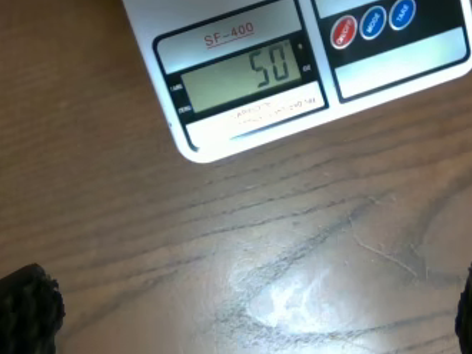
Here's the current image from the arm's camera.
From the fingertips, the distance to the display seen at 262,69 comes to 132 mm.
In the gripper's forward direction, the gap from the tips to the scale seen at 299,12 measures 140 mm.
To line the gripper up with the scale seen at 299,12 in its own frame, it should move 17 mm to the right and 31 mm up.
